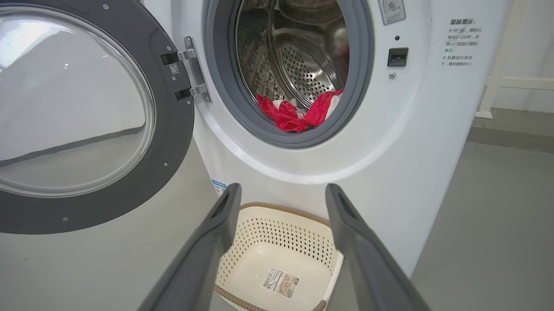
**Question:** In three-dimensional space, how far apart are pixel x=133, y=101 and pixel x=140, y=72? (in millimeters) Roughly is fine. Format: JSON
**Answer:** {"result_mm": 56}

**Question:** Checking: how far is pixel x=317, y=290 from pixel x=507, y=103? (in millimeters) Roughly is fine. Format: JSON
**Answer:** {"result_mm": 1283}

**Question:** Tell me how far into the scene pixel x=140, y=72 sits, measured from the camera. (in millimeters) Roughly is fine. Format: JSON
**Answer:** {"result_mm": 398}

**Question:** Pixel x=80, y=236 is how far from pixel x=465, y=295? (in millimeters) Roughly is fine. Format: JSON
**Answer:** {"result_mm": 1201}

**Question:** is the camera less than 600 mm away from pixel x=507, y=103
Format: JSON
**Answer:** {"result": false}

